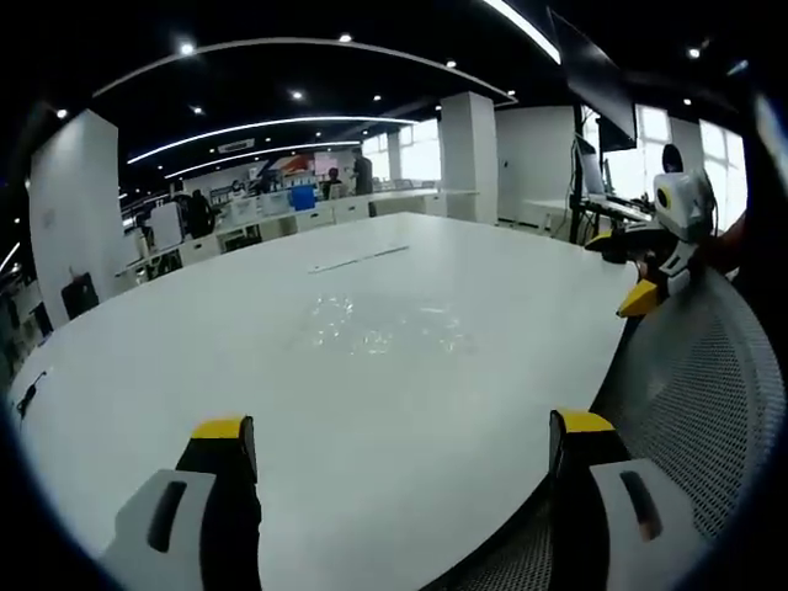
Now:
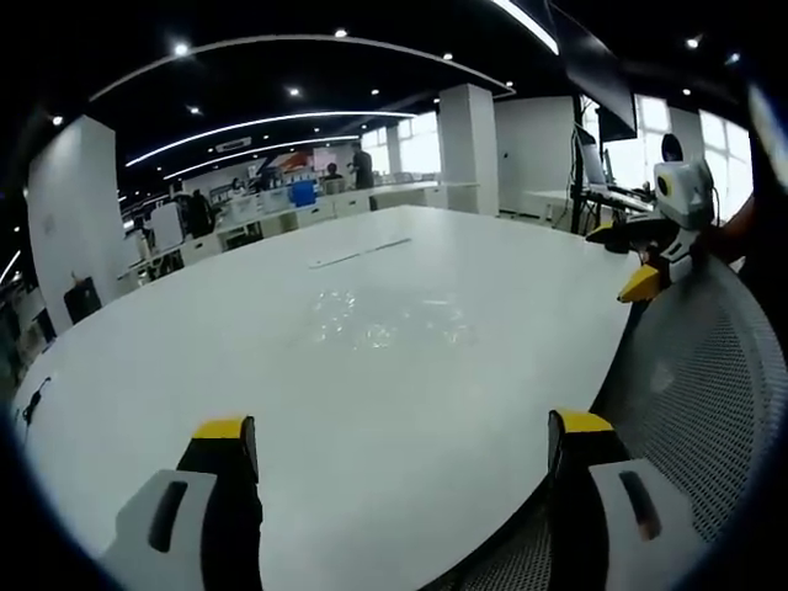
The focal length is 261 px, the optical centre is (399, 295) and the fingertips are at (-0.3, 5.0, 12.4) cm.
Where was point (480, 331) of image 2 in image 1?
[477, 340]
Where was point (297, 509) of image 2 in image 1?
[291, 509]
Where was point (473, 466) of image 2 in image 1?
[468, 469]
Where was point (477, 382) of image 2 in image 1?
[473, 389]
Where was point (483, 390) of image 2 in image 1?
[479, 397]
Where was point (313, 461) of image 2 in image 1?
[308, 463]
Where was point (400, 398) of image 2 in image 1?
[396, 403]
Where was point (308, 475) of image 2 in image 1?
[303, 477]
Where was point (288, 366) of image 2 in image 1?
[286, 369]
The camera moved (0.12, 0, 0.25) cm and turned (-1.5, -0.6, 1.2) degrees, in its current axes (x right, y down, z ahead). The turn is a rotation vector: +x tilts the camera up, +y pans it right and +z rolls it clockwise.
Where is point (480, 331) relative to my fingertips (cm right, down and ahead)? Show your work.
Match in image 1: (477, 340)
Lens distortion: small
With the camera's turn undone = (477, 340) rotated by (1.5, 0.6, -1.2) degrees = (481, 331)
Disparity in x = 481 - 480 = 1 px, too small to triangulate
Depth by eye ≈ 32.2 cm
Right of the camera ≈ 10.3 cm
Down from the camera ≈ 4.5 cm
From the fingertips = (right, down, depth) - fingertips = (10.3, 4.5, 32.2) - (-0.3, 5.0, 12.4) = (10.6, -0.5, 19.8) cm
Between the fingers? no
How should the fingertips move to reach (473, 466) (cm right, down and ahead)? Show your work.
Match in image 1: (468, 469)
Lens distortion: too large to triangulate
Depth by eye ≈ 16.4 cm
Right of the camera ≈ 5.7 cm
Down from the camera ≈ 13.1 cm
From the fingertips = (right, down, depth) - fingertips = (5.7, 13.1, 16.4) - (-0.3, 5.0, 12.4) = (6.0, 8.1, 4.0) cm
Between the fingers? no
